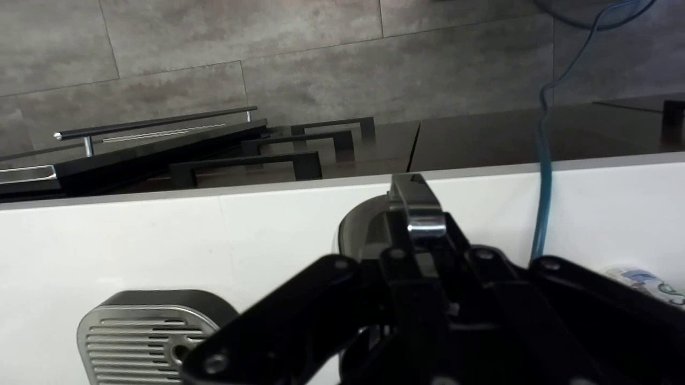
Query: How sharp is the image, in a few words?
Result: Slightly blurry and soft
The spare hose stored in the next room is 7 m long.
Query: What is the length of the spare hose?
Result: The spare hose is 7 m long.
Query: How much distance separates the camera from the grey floor near (x=320, y=75)?
Result: 1220 mm
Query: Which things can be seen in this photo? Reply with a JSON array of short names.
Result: ["grey tiled floor", "white countertop", "dark cabinet fronts", "black handles", "blue cable", "ridged metal tray", "black gripper"]
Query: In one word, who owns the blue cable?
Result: Unknown
